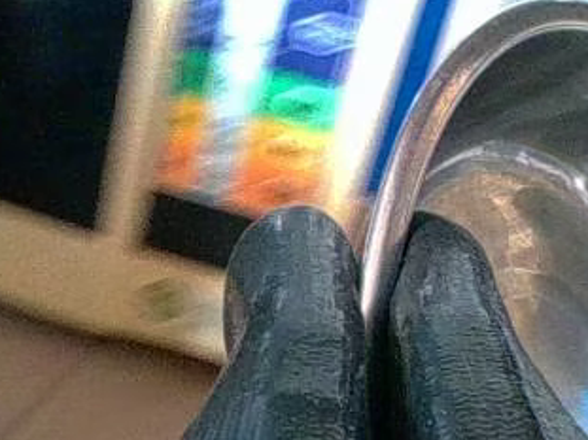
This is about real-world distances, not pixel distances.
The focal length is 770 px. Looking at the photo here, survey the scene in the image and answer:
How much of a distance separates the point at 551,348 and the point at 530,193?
0.116 feet

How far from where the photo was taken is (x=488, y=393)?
63 mm

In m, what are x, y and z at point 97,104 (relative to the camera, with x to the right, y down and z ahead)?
(-0.082, -0.048, 0.321)

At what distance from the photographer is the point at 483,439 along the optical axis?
2.37 inches

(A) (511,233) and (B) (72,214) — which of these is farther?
(B) (72,214)

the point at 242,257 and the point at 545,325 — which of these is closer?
the point at 242,257

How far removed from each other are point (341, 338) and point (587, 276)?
0.410 feet

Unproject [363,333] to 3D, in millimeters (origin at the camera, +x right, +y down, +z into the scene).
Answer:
(7, 11, 75)

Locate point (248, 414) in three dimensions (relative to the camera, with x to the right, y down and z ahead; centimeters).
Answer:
(-0.4, 1.6, 6.1)

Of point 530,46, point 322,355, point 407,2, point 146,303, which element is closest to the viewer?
point 322,355

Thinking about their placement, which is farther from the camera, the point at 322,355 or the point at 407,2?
the point at 407,2

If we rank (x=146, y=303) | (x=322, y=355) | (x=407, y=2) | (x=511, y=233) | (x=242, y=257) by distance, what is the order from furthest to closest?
(x=146, y=303), (x=407, y=2), (x=511, y=233), (x=242, y=257), (x=322, y=355)

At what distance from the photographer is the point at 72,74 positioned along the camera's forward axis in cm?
31.9

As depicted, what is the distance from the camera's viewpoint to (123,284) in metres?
0.34

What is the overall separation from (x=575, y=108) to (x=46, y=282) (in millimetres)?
262

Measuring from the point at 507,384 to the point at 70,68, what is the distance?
0.29 meters

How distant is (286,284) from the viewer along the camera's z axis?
7.7cm

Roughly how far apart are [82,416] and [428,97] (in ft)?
0.88

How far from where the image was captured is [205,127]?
31.7 centimetres

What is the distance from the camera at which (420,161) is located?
9.6cm

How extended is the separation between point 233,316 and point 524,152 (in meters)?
0.10

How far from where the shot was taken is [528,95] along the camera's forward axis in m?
0.15

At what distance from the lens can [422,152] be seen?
0.10 meters
